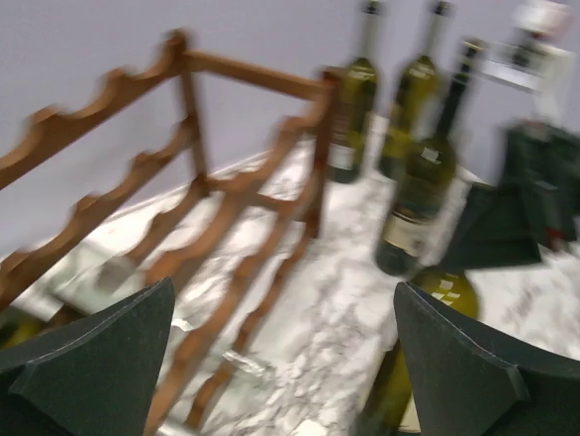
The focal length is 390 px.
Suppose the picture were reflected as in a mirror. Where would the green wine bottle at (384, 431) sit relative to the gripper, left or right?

Left

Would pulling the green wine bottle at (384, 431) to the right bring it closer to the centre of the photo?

No

